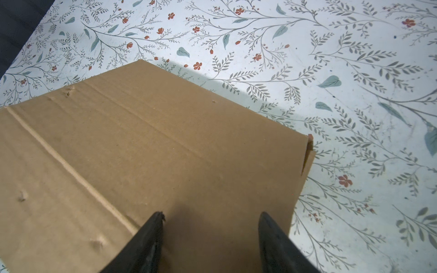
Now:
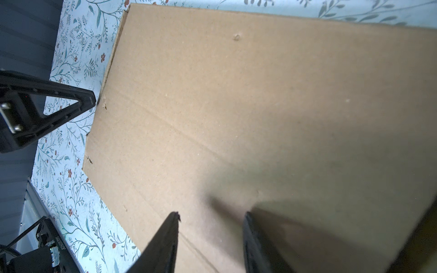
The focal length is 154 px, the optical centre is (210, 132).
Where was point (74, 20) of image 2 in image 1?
[61, 33]
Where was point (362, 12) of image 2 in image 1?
[278, 115]
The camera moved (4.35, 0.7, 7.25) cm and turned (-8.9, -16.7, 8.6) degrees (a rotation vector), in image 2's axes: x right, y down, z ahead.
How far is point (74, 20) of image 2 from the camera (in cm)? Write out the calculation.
In image 1: (61, 33)
Lens distortion: small, but non-square pixels can throw off triangulation
Depth ≈ 38.4 cm
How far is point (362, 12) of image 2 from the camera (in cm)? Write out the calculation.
In image 1: (278, 115)
Lens distortion: small, but non-square pixels can throw off triangulation
Depth ≈ 11.5 cm
